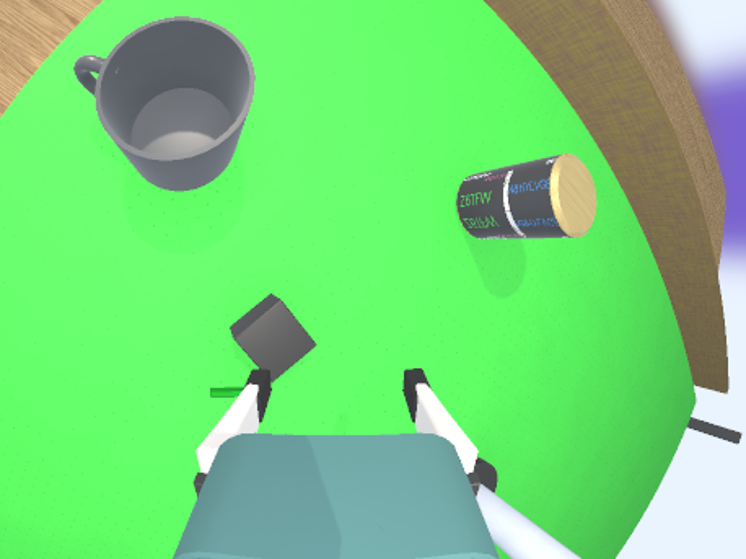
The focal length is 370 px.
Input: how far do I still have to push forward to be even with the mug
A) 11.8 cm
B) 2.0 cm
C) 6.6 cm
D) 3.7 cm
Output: A)
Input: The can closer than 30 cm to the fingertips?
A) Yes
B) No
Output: A)
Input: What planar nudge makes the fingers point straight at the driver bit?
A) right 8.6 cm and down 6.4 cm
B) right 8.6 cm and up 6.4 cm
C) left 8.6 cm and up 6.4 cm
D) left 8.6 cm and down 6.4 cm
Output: D)
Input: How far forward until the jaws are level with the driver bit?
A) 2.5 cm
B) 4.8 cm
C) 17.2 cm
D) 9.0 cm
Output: D)
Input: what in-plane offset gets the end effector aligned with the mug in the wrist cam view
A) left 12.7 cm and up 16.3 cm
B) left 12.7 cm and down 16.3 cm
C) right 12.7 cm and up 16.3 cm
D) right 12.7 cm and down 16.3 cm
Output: A)
